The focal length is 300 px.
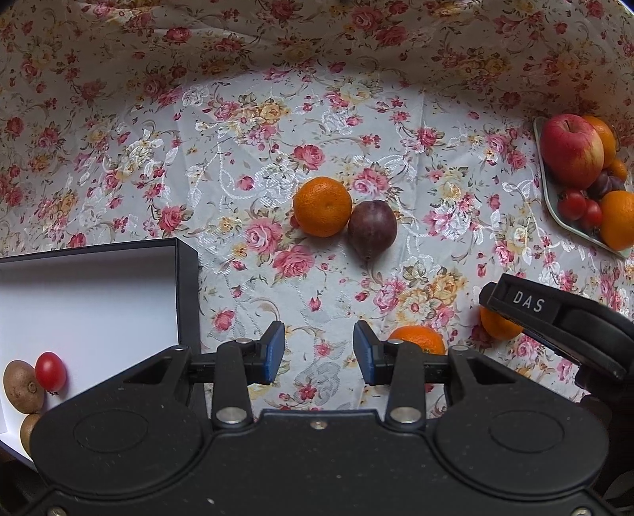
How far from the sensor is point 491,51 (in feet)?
0.65

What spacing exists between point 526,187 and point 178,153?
325 mm

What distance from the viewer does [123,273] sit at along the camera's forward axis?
0.20 metres

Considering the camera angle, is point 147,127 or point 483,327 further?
point 147,127

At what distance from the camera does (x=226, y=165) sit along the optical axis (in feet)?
0.74

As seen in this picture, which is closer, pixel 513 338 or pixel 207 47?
pixel 513 338

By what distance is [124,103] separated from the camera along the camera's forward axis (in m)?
0.23

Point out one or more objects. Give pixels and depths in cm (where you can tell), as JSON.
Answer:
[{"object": "black box", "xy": [186, 286], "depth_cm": 17.3}, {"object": "cherry tomato", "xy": [50, 371]}, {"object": "dark plum", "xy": [373, 229], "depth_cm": 18.8}]

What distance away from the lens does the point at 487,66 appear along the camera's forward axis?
21.4cm

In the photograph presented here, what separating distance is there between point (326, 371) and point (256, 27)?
30.5 centimetres

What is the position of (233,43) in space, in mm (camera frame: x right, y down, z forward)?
(-84, -208, 223)

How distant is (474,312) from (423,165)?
127 mm

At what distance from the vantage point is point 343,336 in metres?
0.20

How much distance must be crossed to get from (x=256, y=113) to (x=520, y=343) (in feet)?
0.99

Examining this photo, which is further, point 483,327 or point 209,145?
point 209,145

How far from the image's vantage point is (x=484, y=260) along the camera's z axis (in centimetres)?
21.3

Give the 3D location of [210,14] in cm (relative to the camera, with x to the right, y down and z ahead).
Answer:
(-10.4, -23.2, 19.5)

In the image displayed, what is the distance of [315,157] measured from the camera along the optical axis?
0.23 meters
